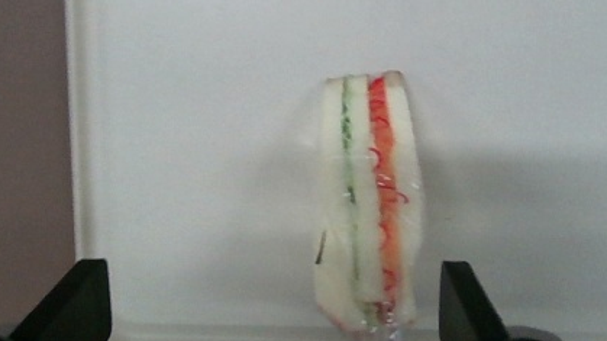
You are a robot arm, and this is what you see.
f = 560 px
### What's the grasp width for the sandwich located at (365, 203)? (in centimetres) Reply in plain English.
The sandwich located at (365, 203) measures 5.7 cm across.

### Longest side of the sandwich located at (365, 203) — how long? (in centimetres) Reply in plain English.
End to end, the sandwich located at (365, 203) spans about 14.2 cm.

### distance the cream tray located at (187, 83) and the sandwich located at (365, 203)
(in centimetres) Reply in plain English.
The actual distance between the cream tray located at (187, 83) and the sandwich located at (365, 203) is close to 13.4 cm.

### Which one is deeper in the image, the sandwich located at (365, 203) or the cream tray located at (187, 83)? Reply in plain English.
As for the cream tray located at (187, 83) and the sandwich located at (365, 203), the farther away is the cream tray.

